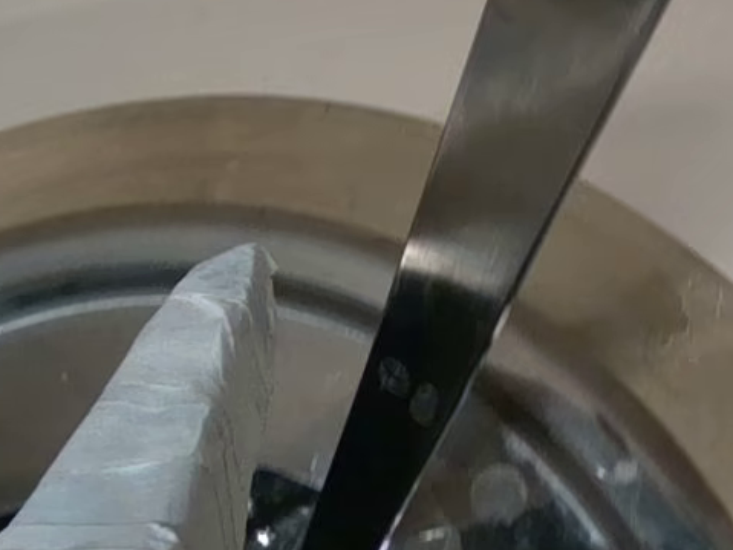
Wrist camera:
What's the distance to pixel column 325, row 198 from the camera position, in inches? Its depth is about 8 inches.
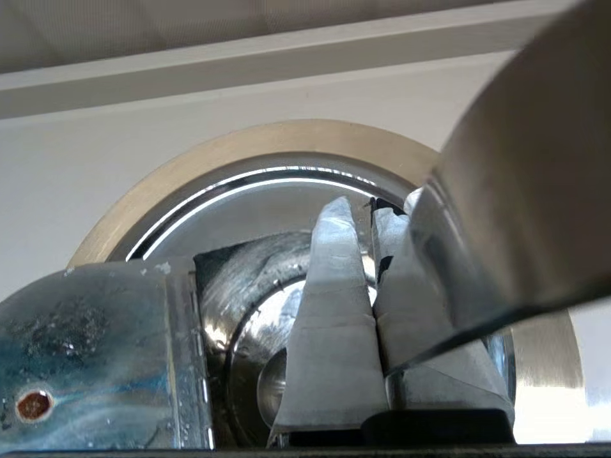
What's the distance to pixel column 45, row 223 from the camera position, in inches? Its depth is about 11 inches.
